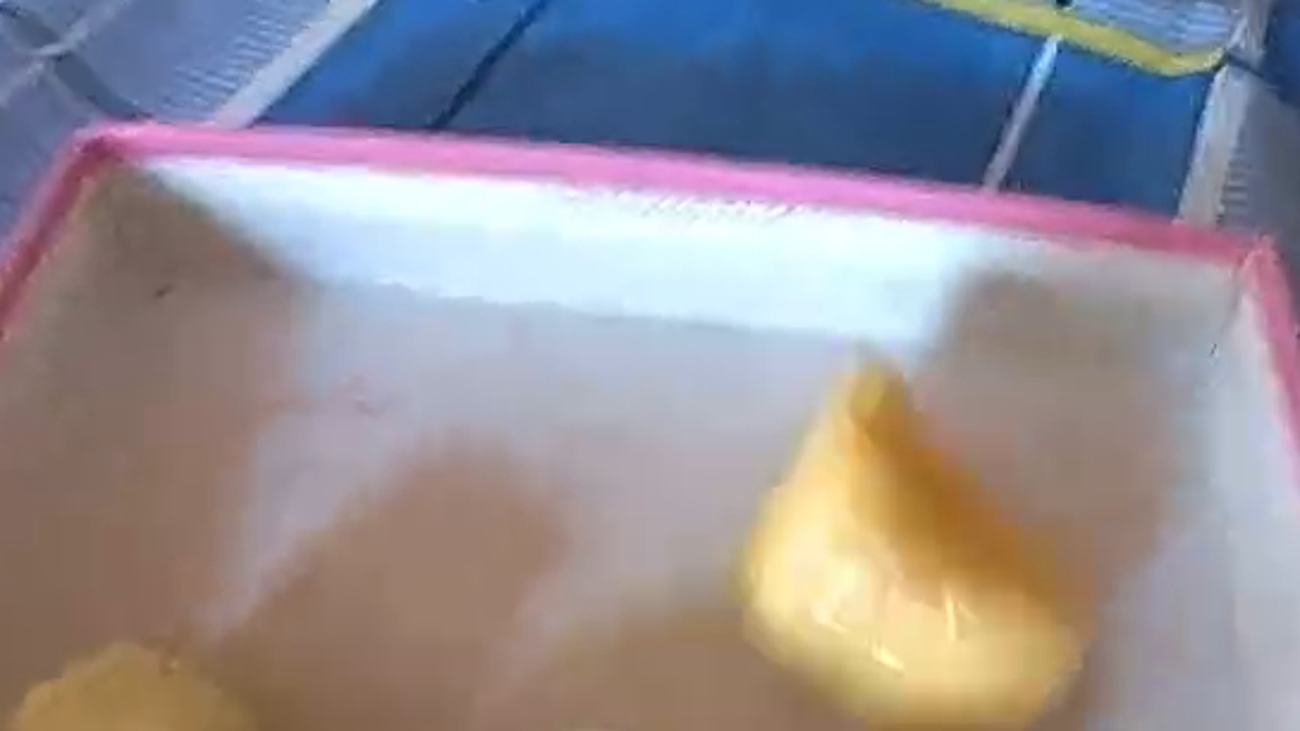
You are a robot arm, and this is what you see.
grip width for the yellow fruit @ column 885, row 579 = 42 millimetres
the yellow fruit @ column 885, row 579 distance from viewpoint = 177 millimetres
